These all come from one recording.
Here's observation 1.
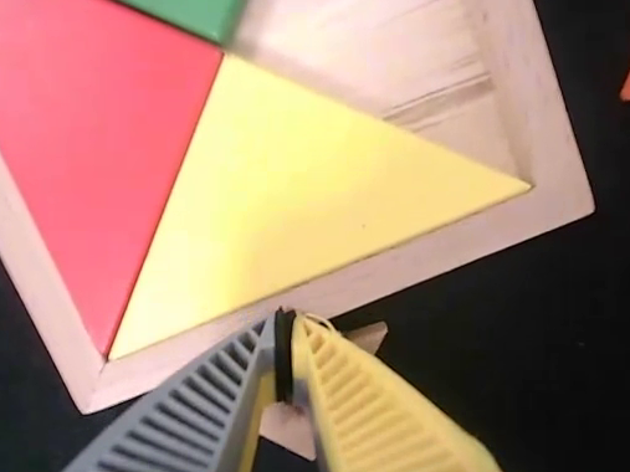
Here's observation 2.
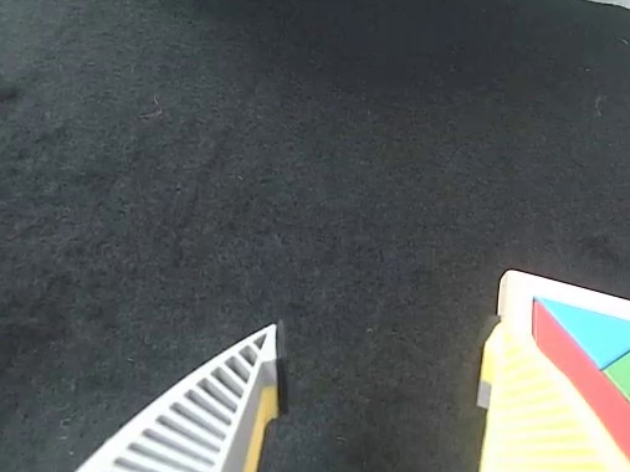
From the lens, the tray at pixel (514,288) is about 22cm away.
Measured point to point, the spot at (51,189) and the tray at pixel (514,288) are 18cm apart.
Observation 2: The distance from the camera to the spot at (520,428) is 10cm.
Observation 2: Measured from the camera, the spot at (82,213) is 22cm away.
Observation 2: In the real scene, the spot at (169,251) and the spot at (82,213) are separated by 4cm, point to point.
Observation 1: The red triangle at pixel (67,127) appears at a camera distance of 12cm.
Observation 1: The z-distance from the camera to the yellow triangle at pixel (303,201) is 12cm.
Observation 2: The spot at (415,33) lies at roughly 32cm from the camera.
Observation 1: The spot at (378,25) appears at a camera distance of 12cm.
